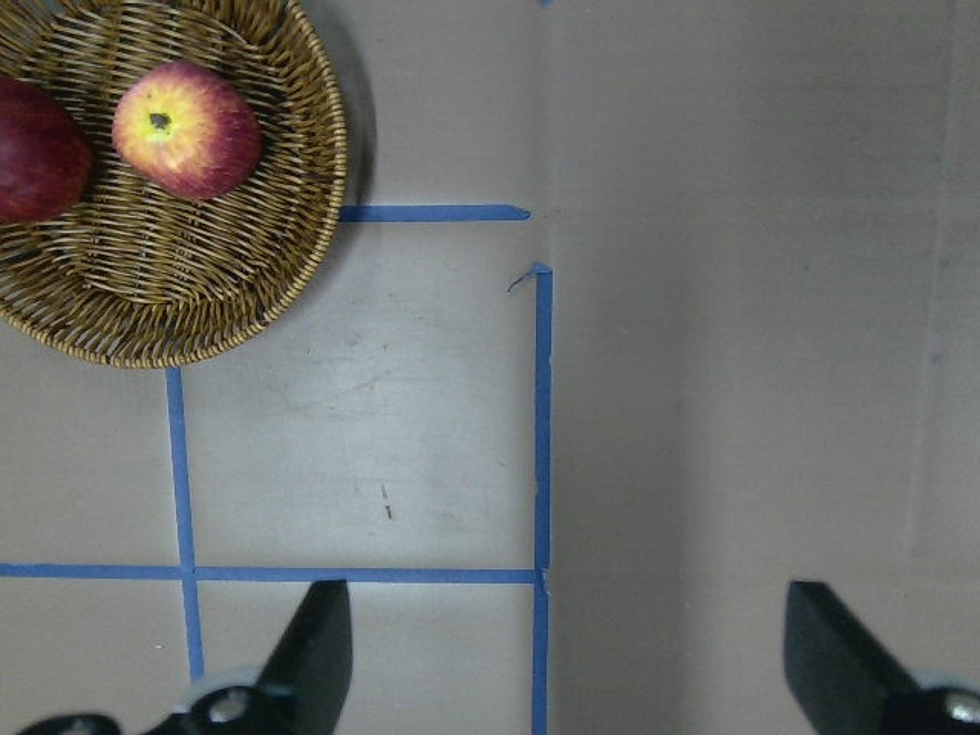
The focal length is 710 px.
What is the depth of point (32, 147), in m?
0.369
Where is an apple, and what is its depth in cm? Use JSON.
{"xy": [186, 129], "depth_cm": 36.3}
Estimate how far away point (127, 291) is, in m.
0.436
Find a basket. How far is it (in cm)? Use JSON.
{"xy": [144, 276], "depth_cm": 43.5}
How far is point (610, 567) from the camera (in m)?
0.466
